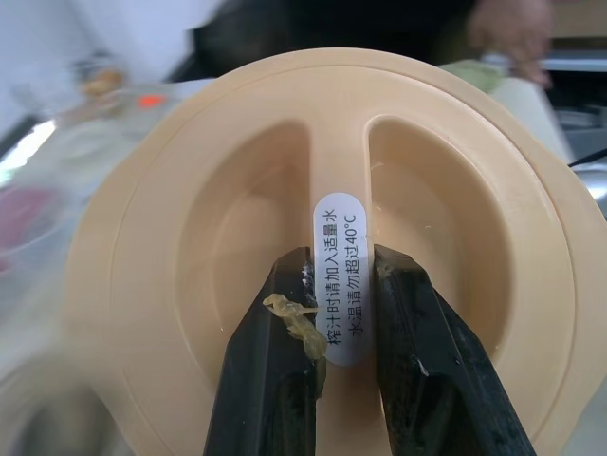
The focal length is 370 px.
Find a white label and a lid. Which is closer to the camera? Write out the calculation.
White label: at (344, 318), depth ~ 8.4 cm
Lid: at (182, 237), depth ~ 10.6 cm
Depths: 8.4 < 10.6
Closer to the camera: white label
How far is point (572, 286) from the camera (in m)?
0.10
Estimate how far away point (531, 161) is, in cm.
11.1
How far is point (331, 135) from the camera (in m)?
0.11
